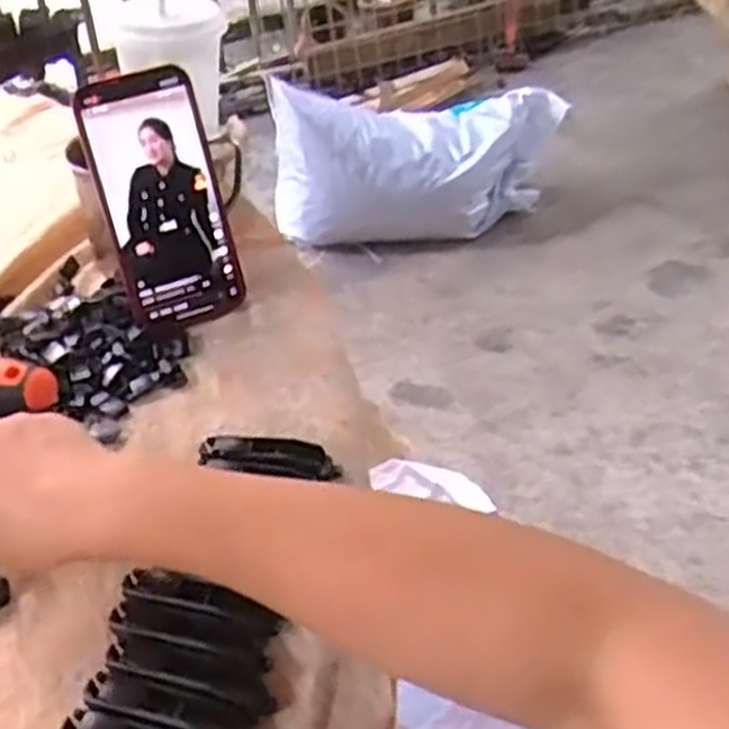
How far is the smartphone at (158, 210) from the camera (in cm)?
55.7
